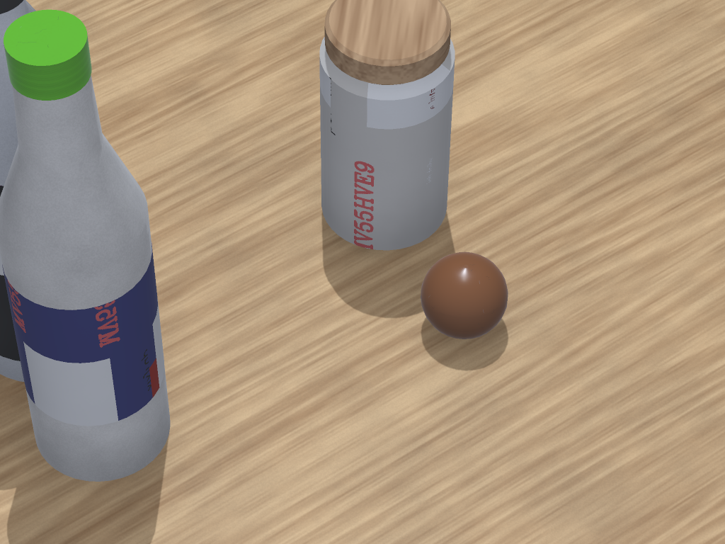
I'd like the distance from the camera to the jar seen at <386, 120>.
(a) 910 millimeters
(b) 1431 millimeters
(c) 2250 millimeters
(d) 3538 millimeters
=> a
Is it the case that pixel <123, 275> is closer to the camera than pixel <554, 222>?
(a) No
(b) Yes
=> b
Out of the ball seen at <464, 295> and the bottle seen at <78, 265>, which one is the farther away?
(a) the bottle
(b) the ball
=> b
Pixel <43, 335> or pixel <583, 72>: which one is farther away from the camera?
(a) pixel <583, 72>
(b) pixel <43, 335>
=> a
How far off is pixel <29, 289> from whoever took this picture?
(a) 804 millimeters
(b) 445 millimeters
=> a
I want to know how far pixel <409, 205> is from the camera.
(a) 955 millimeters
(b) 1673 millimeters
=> a
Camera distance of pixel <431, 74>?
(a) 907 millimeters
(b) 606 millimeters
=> a
